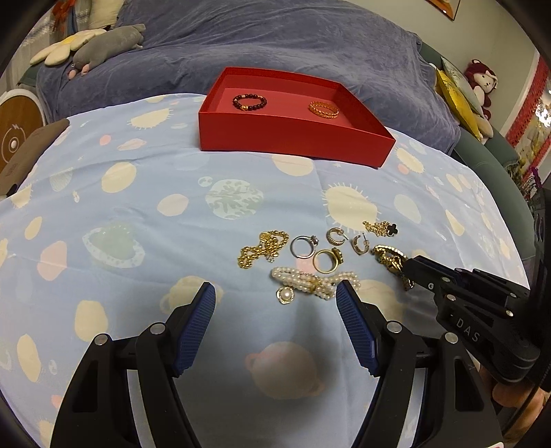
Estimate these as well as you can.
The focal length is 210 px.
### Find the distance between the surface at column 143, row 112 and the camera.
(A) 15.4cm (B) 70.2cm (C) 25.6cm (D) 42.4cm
C

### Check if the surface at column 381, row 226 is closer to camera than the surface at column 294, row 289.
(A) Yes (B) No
B

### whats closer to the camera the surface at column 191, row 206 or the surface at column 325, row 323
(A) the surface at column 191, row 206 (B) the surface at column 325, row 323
B

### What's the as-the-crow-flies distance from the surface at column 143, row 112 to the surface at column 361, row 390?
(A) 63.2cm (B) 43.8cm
B

